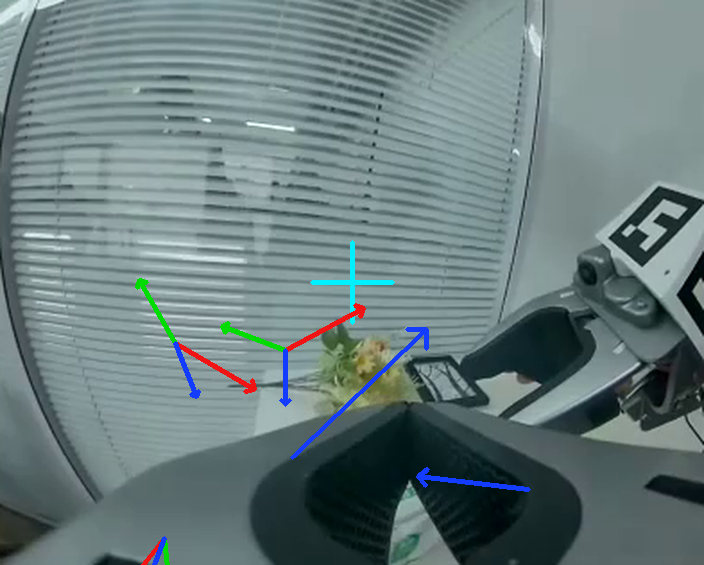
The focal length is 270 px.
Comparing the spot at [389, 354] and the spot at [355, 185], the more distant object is the spot at [355, 185].
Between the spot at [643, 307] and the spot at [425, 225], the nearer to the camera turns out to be the spot at [643, 307].
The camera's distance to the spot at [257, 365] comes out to 534 millimeters.
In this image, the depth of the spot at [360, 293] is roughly 530 millimeters.
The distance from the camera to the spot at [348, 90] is 417 millimeters.
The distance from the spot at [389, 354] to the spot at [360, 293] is 215 millimeters.
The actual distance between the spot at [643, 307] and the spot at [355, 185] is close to 449 millimeters.
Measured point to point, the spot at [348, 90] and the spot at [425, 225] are 289 millimeters apart.
